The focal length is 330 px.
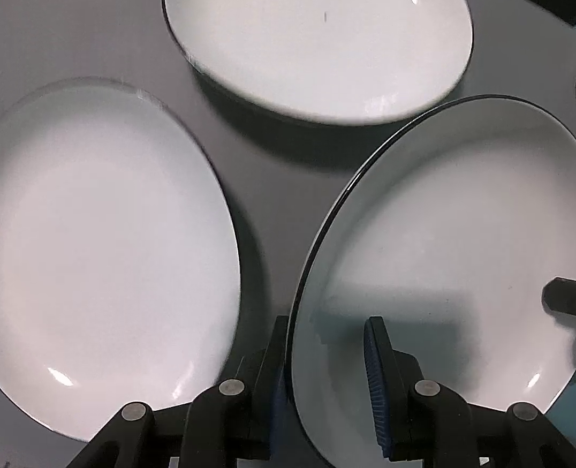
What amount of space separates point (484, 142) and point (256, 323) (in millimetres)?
134

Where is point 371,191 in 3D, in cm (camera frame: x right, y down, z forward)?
(2.8, -1.4, 10.8)

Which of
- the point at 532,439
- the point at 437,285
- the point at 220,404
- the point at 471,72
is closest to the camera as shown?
the point at 532,439

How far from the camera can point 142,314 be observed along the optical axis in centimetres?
14.9

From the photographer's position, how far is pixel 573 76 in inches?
7.72

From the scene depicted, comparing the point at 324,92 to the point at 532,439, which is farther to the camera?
the point at 324,92

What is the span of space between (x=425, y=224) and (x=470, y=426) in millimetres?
83

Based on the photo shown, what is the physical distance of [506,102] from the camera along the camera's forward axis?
0.318 feet

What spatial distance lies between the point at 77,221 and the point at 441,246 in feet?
0.574

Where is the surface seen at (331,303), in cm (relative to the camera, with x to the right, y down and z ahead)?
(1.5, 2.5, 11.3)

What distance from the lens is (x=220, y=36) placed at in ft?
0.474

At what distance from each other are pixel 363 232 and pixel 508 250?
0.249 ft

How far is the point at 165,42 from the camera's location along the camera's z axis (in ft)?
0.499

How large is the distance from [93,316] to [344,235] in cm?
13.4

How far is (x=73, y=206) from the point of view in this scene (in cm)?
14.6

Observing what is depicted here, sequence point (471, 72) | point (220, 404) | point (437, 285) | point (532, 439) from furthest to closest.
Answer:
1. point (471, 72)
2. point (437, 285)
3. point (220, 404)
4. point (532, 439)

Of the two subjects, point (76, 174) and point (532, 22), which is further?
point (532, 22)

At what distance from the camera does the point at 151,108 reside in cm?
13.4

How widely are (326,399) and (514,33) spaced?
293 mm

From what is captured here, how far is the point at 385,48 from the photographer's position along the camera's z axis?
0.161 meters

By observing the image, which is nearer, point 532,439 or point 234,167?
point 532,439

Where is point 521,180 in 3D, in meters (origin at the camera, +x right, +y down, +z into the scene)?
(0.104, -0.025, 0.120)

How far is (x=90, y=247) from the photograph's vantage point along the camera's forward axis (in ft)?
0.484
